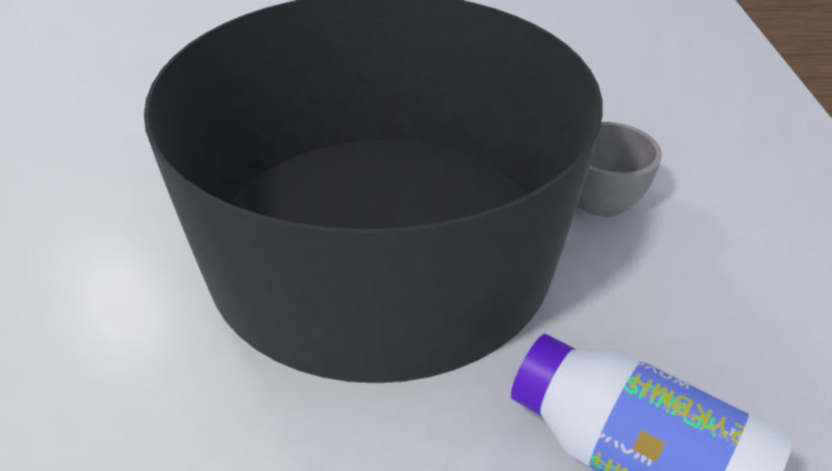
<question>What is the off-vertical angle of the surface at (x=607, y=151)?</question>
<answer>Approx. 12°.</answer>
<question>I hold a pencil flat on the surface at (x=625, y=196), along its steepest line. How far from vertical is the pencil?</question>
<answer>Approx. 10°.</answer>
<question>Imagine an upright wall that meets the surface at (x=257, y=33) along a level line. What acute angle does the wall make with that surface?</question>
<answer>Approx. 3°.</answer>
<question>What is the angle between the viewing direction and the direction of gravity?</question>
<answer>Approx. 48°.</answer>
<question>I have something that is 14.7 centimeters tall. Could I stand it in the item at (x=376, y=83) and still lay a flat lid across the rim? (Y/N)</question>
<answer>N.</answer>
